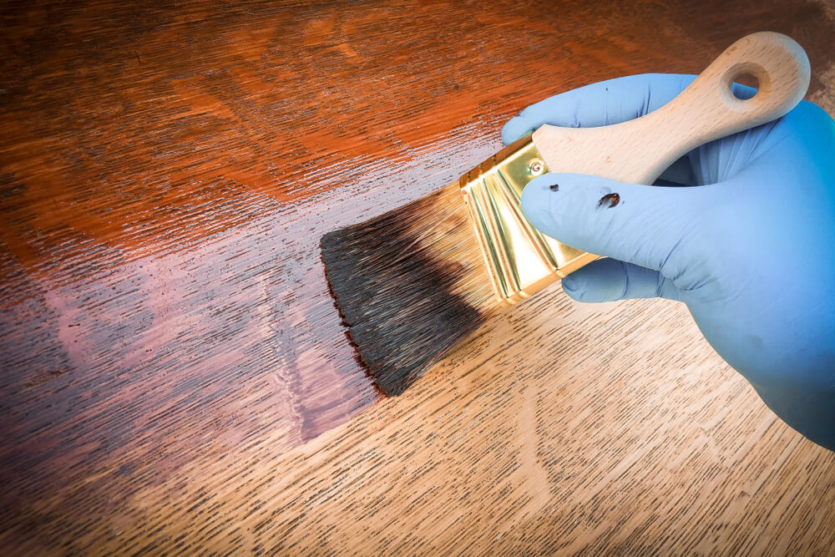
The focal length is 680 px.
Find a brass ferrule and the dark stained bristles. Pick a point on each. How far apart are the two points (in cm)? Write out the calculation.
Brass ferrule: at (510, 227), depth ~ 25.4 cm
Dark stained bristles: at (408, 286), depth ~ 25.4 cm
Gap in the image plane ~ 4.4 cm
Depth gap = 25.4 - 25.4 = 0.0 cm
Distance = sqrt(gap in the image plane**2 + depth gap**2) = sqrt(4.4**2 + 0.0**2) = 4.4 cm
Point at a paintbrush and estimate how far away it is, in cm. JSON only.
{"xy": [488, 230], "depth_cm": 25.5}
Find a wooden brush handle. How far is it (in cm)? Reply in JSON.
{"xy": [685, 114], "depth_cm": 22.7}
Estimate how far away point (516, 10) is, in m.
0.347
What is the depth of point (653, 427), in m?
0.273
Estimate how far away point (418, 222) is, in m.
0.261
